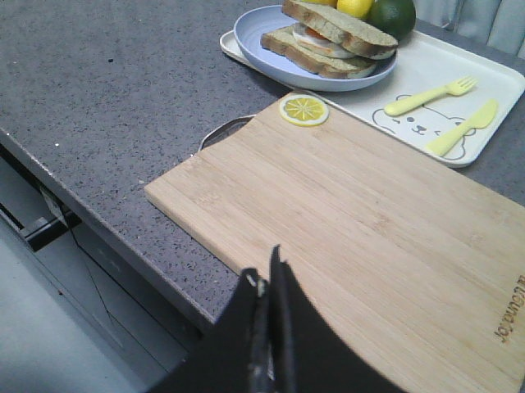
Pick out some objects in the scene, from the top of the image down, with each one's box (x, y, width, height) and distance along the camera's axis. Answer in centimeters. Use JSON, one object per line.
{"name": "sandwich", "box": [261, 0, 137, 79], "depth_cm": 53.4}
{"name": "blue plate", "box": [234, 5, 163, 87], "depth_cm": 57.6}
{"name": "white tray", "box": [220, 31, 305, 137], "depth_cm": 59.8}
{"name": "yellow fork", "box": [384, 76, 93, 40], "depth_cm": 54.5}
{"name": "lemon slice", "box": [279, 94, 50, 32], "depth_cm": 46.9}
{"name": "yellow knife", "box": [426, 99, 72, 57], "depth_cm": 46.0}
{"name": "wooden cutting board", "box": [145, 103, 380, 290], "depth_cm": 33.8}

